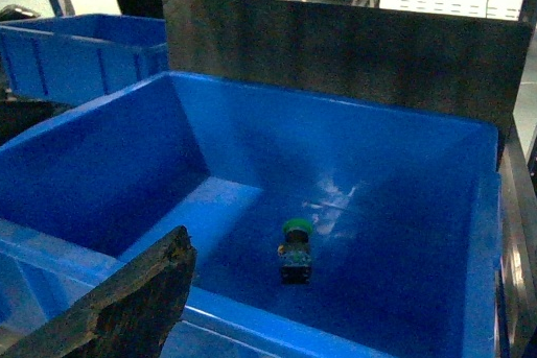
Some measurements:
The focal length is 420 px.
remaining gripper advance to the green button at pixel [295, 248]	11.2 inches
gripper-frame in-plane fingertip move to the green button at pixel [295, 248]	left: 2.1 inches, down: 10.9 inches
